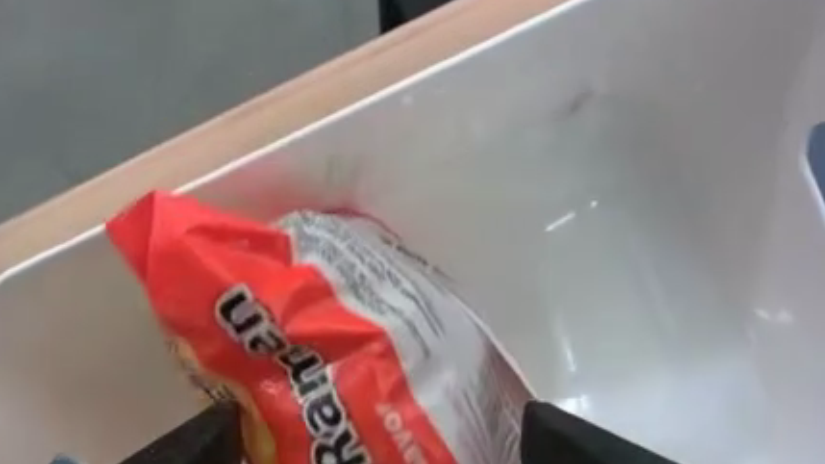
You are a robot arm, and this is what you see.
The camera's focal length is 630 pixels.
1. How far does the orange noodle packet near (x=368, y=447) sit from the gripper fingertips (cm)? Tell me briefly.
I'd put it at 1.4 cm.
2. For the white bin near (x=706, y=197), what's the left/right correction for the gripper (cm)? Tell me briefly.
For the white bin near (x=706, y=197): 10.3 cm right.
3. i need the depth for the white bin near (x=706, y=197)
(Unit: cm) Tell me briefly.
The depth is 18.5 cm.
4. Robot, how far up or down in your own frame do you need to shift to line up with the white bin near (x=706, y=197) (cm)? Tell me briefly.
I'd say 2.7 cm up.
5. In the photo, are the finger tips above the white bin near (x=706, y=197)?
No.
